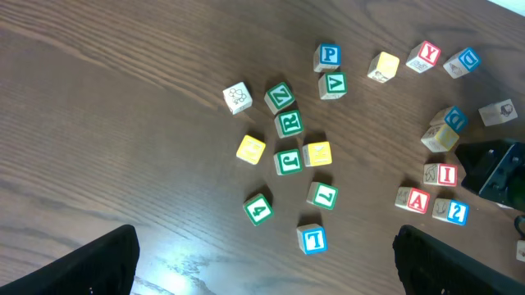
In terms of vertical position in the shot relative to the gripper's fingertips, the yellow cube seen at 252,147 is further up.
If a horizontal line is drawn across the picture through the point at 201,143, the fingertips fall below it.
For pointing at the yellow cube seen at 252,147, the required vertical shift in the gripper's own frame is down.
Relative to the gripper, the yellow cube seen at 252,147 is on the left.
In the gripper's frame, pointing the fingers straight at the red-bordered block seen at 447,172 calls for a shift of 26.2 centimeters right and 12.7 centimeters down.
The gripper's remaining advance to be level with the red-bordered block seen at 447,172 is 25.4 centimeters.
